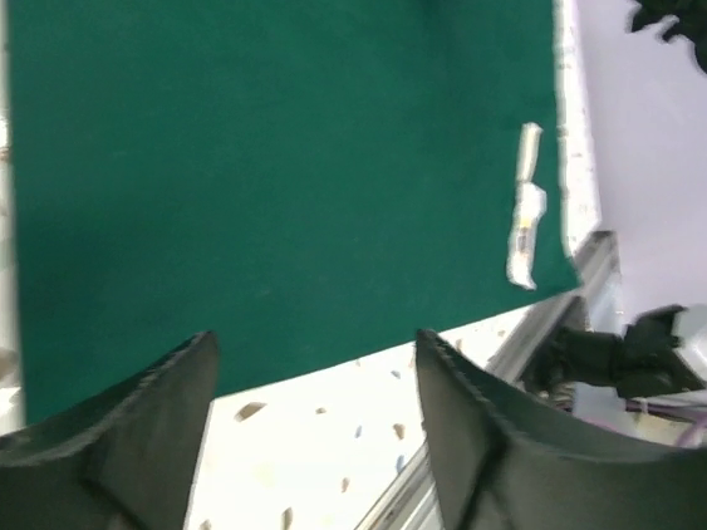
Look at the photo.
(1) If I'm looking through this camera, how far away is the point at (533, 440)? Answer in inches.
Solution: 2.8 in, roughly.
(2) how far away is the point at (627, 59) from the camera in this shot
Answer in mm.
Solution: Around 677 mm.
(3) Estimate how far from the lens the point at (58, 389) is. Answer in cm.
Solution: Depth: 19.3 cm.
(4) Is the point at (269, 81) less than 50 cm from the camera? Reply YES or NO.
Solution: YES
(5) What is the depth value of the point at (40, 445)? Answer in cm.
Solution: Roughly 6.9 cm from the viewpoint.
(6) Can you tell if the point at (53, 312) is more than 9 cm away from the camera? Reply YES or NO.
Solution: YES
